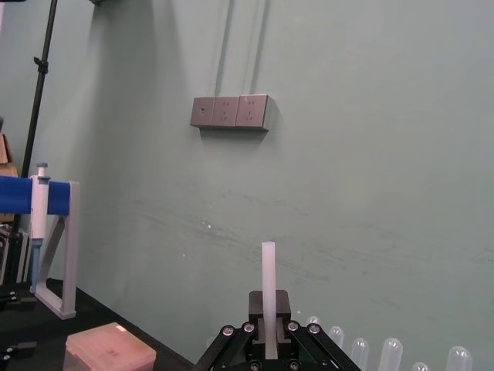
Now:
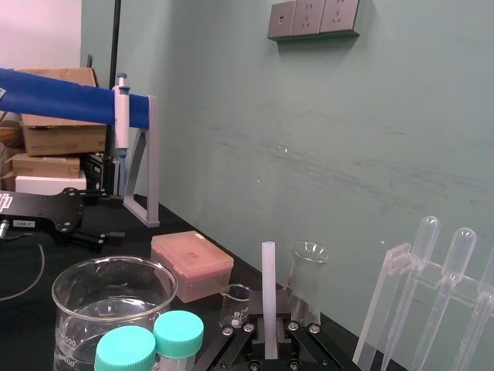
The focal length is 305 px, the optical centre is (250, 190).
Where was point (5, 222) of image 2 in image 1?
out of view
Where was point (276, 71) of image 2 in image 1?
[199, 154]
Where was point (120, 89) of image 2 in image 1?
[39, 179]
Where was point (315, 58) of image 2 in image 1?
[232, 145]
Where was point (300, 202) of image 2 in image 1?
[224, 276]
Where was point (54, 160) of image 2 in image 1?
out of view
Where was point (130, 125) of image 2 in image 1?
[48, 213]
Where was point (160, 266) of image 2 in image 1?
out of view
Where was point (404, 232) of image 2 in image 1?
[315, 302]
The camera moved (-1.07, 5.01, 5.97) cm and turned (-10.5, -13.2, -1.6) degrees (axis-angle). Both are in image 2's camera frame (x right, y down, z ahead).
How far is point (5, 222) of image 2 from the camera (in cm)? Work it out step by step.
Match in image 1: out of view, so can't triangulate
Depth ≈ 34.1 cm
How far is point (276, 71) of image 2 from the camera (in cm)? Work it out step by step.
Match in image 1: (199, 154)
Lens distortion: small
With the camera's turn undone = (199, 154) rotated by (10.5, 13.2, 1.6) degrees = (271, 95)
Disparity in y = 95 − 71 = 24 px
Pixels from centre = 95 − 190 = -95 px
Depth = (focal length × move down − pixels from centre × move ahead) ÷ disparity = (305 × 5.01 − (-95) × 5.97) ÷ 24 = (1528.05 − (-567.15)) ÷ 24 = 2095.2 ÷ 24 = 87.3 cm
